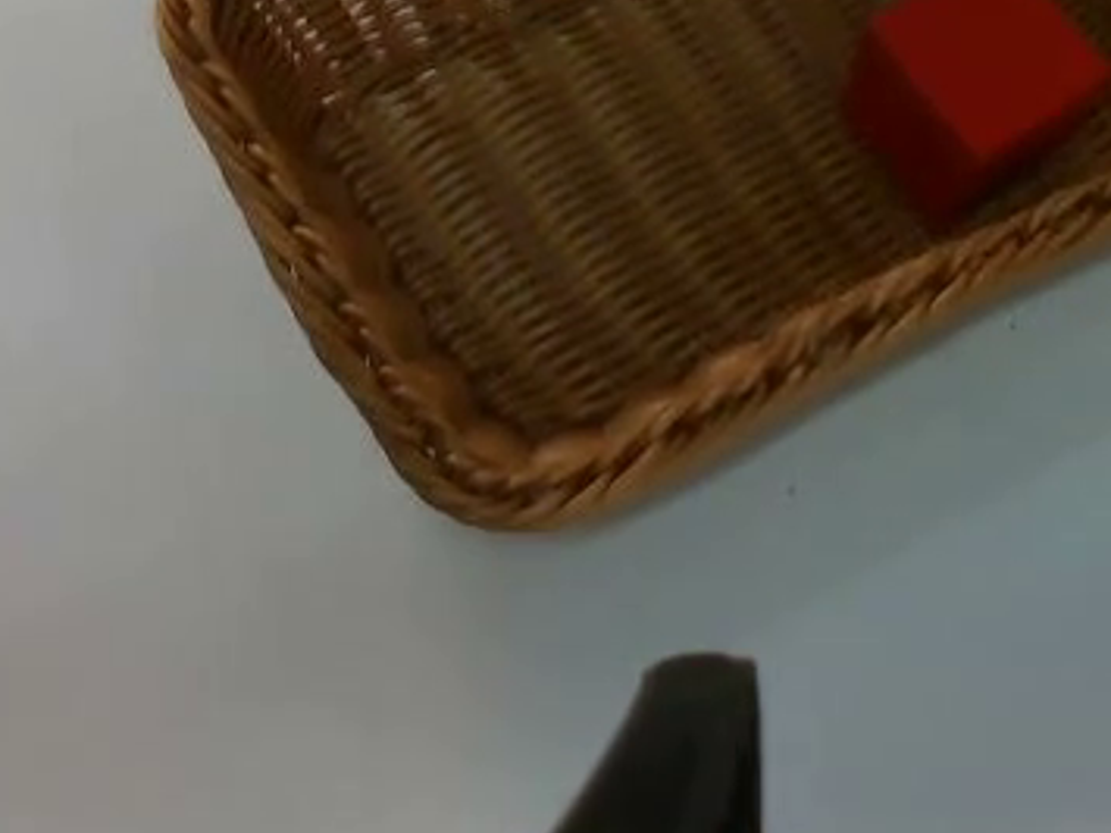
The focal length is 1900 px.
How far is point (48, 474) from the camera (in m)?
0.497
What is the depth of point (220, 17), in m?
0.498
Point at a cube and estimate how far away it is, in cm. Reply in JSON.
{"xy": [974, 79], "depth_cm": 50.9}
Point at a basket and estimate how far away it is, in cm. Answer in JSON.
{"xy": [283, 136], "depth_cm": 49.7}
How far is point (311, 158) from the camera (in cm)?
52.5
